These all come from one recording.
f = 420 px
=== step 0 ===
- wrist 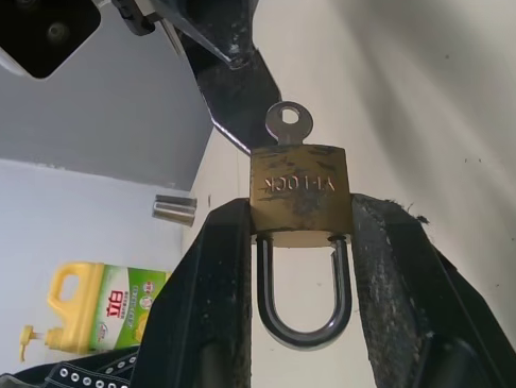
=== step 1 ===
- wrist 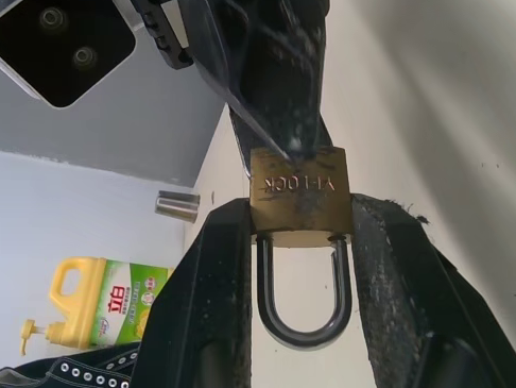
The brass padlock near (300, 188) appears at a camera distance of 9.6 centimeters.
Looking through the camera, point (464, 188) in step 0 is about 16.4 centimeters away.
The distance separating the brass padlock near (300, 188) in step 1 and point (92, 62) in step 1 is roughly 10.0 centimeters.
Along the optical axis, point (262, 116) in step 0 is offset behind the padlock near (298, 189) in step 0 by 2.3 centimeters.
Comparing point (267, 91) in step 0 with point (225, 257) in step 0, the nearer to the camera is point (225, 257) in step 0.
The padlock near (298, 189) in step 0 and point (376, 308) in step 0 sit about 3.2 centimeters from each other.
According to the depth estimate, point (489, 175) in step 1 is 15.7 centimeters from the camera.
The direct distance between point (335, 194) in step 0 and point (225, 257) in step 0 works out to 3.4 centimeters.
